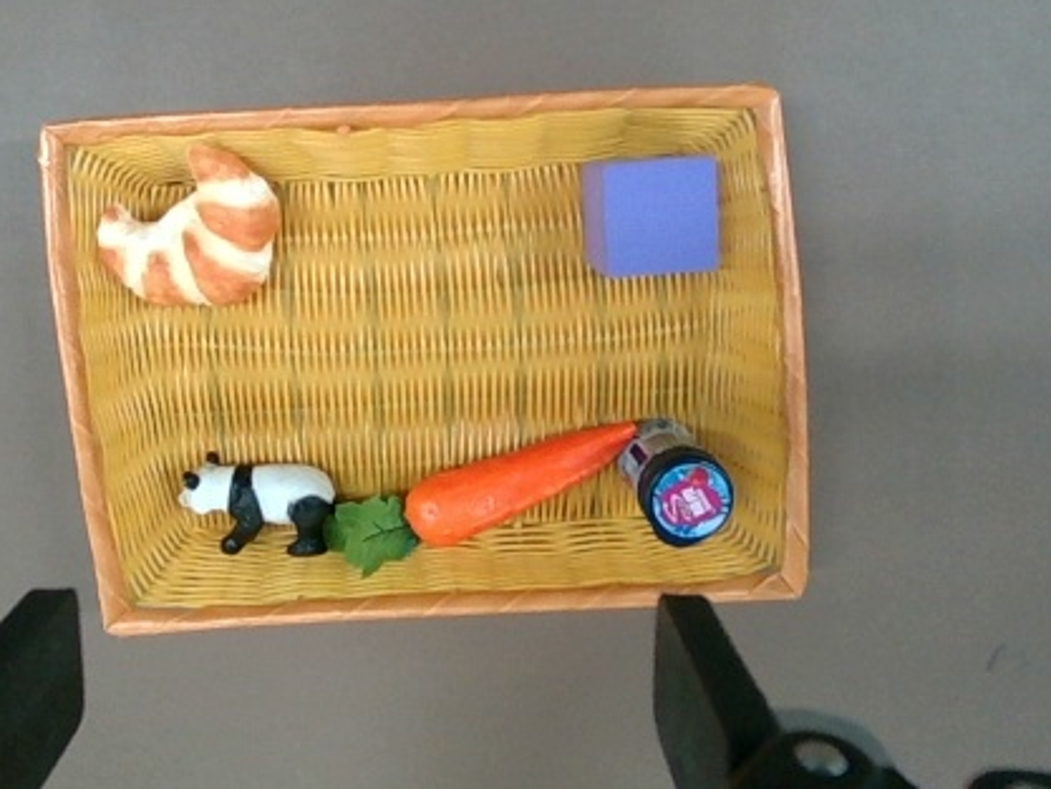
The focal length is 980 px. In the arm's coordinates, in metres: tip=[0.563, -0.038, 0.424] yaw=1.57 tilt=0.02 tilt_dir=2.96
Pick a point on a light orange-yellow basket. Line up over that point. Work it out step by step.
Light orange-yellow basket: pixel (434, 328)
Where the gripper would land: (410, 340)
Offset right in the image ~ 0.015 m
Offset up in the image ~ 0.007 m
Image right, in the arm's axes = (cos(yaw), sin(yaw)) = (cos(1.57), sin(1.57)) = (0.001, 1.000)
Image up, in the arm's axes = (-sin(yaw), cos(yaw)) = (-1.000, 0.001)
Move = offset right * image right + offset up * image up = 0.015 * (0.001, 1.000) + 0.007 * (-1.000, 0.001) = (-0.007, 0.015) m
Target = tip + move = (0.563, -0.038) + (-0.007, 0.015) = (0.556, -0.023) m
Length of the move = sqrt((-0.007)**2 + 0.015**2) = 0.017 m
Lined up before moving (within 0.02 m)? 0.017 < 0.02, so yes
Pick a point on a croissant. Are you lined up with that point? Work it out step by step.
Croissant: pixel (205, 253)
Where the gripper would land: (410, 340)
Offset right in the image ~ -0.110 m
Offset up in the image ~ 0.057 m
Image right, in the arm's axes = (cos(yaw), sin(yaw)) = (cos(1.57), sin(1.57)) = (0.001, 1.000)
Image up, in the arm's axes = (-sin(yaw), cos(yaw)) = (-1.000, 0.001)
Move = offset right * image right + offset up * image up = -0.110 * (0.001, 1.000) + 0.057 * (-1.000, 0.001) = (-0.057, -0.110) m
Target = tip + move = (0.563, -0.038) + (-0.057, -0.110) = (0.506, -0.148) m
Length of the move = sqrt((-0.057)**2 + (-0.110)**2) = 0.124 m
Lined up (within 0.02 m)? 0.124 >= 0.02, so no
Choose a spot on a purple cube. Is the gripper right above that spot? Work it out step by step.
Purple cube: pixel (648, 207)
Where the gripper would land: (410, 340)
Offset right in the image ~ 0.130 m
Offset up in the image ~ 0.076 m
Image right, in the arm's axes = (cos(yaw), sin(yaw)) = (cos(1.57), sin(1.57)) = (0.001, 1.000)
Image up, in the arm's axes = (-sin(yaw), cos(yaw)) = (-1.000, 0.001)
Move = offset right * image right + offset up * image up = 0.130 * (0.001, 1.000) + 0.076 * (-1.000, 0.001) = (-0.076, 0.130) m
Target = tip + move = (0.563, -0.038) + (-0.076, 0.130) = (0.487, 0.092) m
Length of the move = sqrt((-0.076)**2 + 0.130**2) = 0.151 m
Lined up (within 0.02 m)? 0.151 >= 0.02, so no
